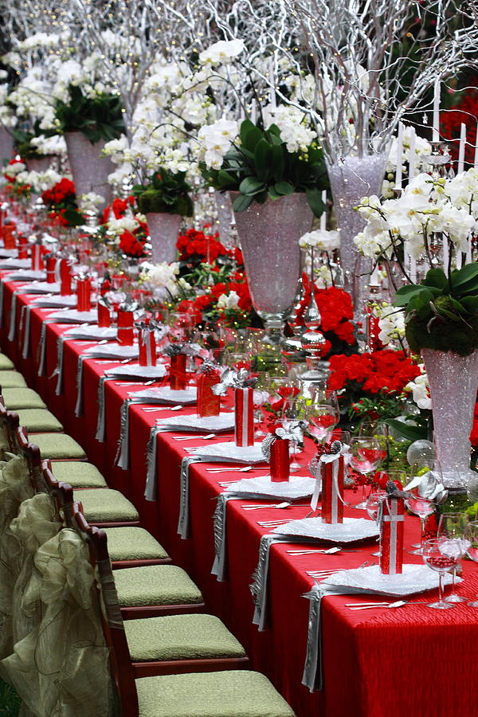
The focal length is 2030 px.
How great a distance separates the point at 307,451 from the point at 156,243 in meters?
5.00

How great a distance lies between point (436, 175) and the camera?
4890 mm

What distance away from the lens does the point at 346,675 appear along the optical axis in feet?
12.5

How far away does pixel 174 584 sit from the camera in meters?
5.59

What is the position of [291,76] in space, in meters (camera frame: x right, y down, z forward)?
(0.24, -1.28, 9.25)

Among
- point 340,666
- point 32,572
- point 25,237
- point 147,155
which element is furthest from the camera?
point 25,237

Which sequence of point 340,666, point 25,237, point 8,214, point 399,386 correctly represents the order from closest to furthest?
1. point 340,666
2. point 399,386
3. point 25,237
4. point 8,214

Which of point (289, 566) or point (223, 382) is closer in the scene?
point (289, 566)

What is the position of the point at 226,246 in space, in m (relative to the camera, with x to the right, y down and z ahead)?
(-0.07, -0.61, 11.08)

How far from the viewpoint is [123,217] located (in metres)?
12.2

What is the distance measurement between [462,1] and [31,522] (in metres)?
3.15

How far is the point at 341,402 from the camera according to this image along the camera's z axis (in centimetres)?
631

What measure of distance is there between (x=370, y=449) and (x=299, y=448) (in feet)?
2.90

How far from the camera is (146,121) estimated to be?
10680 mm

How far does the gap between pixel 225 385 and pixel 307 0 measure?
7.05ft

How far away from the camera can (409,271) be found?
719cm

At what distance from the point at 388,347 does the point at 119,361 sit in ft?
7.26

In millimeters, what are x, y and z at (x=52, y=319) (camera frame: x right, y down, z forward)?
(-957, -198, 10403)

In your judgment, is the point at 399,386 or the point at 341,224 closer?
the point at 399,386

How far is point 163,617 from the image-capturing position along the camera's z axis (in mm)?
5178

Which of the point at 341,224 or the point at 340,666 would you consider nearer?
the point at 340,666

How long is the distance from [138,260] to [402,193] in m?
6.88

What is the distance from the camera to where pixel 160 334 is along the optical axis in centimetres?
797
